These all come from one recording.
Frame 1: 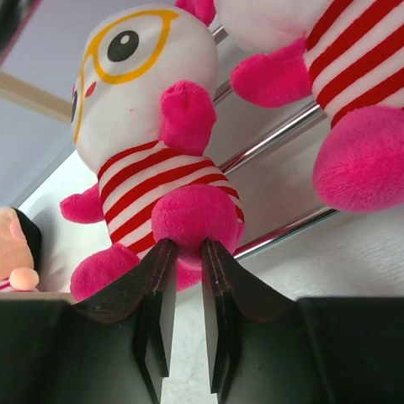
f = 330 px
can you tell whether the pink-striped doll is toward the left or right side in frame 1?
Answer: right
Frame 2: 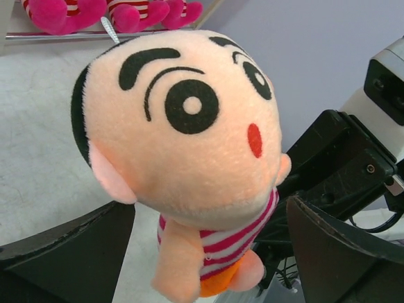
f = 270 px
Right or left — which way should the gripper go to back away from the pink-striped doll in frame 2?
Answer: right
